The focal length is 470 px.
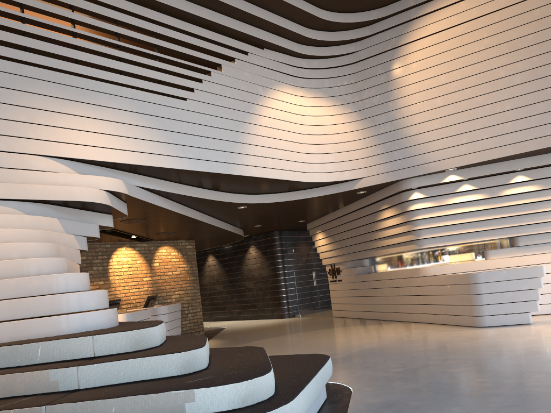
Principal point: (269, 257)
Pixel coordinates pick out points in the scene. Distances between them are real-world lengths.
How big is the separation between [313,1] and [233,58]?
1.72 metres

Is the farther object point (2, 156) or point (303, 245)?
point (303, 245)

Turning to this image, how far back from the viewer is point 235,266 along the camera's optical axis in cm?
1584

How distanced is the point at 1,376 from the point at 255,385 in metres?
1.78

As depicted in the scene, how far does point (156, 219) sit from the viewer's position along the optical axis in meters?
8.63

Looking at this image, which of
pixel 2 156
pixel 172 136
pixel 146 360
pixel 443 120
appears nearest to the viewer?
pixel 146 360

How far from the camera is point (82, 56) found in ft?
19.3

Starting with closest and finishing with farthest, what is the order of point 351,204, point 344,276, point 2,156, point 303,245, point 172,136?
point 2,156 → point 172,136 → point 351,204 → point 344,276 → point 303,245

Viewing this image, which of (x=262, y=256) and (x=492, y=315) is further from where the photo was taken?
(x=262, y=256)

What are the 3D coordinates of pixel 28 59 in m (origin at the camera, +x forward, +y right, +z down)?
(5.41, -2.76, -2.26)

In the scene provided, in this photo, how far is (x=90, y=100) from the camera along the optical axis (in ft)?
19.3

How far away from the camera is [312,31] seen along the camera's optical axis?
853 cm

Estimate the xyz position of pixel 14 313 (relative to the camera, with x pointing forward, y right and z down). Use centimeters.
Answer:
(396, -214, 47)

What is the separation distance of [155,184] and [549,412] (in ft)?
18.4

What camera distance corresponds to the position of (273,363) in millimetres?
4530

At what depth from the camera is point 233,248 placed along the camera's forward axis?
15894 mm

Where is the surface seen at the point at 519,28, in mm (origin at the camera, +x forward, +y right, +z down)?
(7439, 3913, -3593)

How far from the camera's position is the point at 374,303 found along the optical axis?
35.9ft

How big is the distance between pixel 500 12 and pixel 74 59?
256 inches

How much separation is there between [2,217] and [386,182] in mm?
6202

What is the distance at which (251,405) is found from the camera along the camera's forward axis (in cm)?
304

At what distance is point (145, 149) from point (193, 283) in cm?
673

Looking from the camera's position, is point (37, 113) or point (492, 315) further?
point (492, 315)
